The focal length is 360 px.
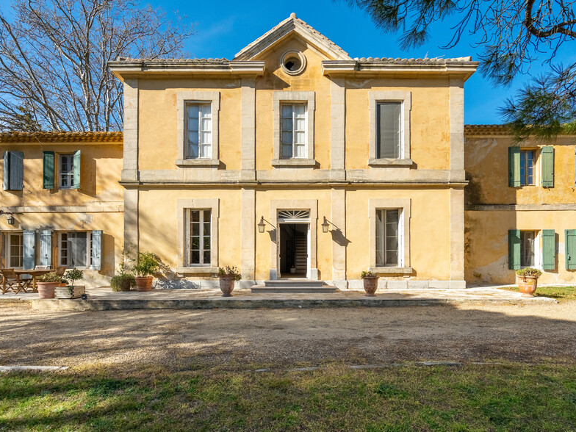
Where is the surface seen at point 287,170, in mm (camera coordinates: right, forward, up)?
(-10, 11610, 1495)

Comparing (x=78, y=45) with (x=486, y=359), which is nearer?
(x=486, y=359)

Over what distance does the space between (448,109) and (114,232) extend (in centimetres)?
1217

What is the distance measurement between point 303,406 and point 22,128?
19.3 m

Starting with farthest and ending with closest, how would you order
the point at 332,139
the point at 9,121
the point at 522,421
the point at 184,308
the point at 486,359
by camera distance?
the point at 9,121
the point at 332,139
the point at 184,308
the point at 486,359
the point at 522,421

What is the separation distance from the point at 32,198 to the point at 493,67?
14338mm

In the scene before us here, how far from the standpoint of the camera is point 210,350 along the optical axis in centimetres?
530

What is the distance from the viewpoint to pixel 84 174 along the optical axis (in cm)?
1270

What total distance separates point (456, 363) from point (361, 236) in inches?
278

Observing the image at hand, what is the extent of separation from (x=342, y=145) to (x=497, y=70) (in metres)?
6.67

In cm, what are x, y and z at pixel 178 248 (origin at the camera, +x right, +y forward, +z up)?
(-354, 1154, -105)

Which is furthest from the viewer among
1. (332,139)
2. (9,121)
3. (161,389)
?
(9,121)

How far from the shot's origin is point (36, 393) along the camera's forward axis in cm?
380

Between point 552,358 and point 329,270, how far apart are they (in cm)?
699

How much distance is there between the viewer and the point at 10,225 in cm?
1269

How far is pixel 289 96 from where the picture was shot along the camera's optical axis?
11.7m

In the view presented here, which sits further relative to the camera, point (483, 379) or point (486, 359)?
point (486, 359)

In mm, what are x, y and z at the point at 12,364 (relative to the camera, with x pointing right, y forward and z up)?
(-3661, 4792, -1971)

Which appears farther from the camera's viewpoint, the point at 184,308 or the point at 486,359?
the point at 184,308

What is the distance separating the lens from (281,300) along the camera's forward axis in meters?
9.14

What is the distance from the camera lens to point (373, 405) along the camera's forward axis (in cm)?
345

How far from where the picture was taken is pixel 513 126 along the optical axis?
5.04 meters

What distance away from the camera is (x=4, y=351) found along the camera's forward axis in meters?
5.37
